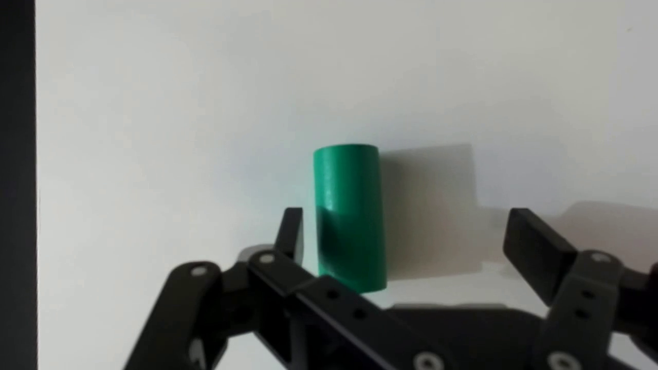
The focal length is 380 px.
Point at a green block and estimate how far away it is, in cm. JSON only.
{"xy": [346, 200], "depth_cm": 15.1}
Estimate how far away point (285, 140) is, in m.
0.184
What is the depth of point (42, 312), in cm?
18.7
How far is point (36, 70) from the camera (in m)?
0.198
